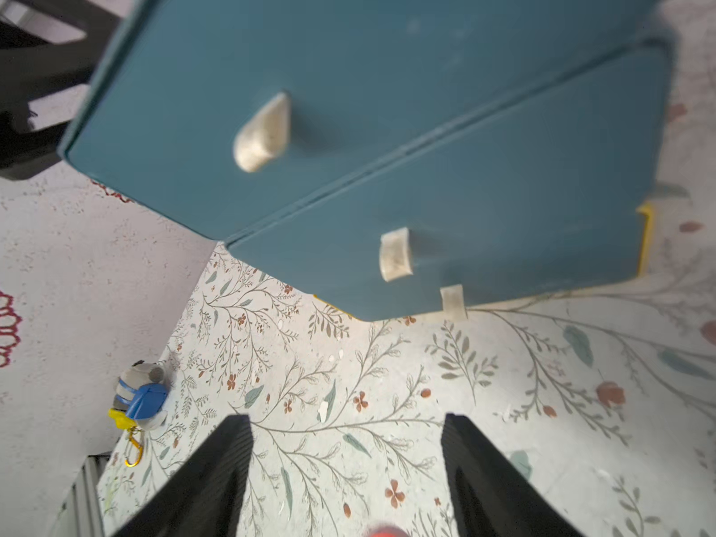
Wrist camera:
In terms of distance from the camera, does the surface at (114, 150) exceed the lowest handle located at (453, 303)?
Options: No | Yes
No
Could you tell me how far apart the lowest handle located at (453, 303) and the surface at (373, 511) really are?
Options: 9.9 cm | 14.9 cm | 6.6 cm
14.9 cm
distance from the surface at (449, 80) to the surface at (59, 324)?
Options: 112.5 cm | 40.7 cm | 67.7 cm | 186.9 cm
67.7 cm
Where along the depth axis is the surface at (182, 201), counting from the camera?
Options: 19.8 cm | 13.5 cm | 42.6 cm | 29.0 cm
13.5 cm
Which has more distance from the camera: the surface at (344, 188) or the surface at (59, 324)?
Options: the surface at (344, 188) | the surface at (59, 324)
the surface at (59, 324)
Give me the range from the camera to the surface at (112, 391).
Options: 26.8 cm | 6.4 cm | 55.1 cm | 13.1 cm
55.1 cm
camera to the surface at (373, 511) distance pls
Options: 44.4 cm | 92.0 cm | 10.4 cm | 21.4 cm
21.4 cm
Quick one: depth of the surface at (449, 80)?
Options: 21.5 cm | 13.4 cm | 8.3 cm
8.3 cm
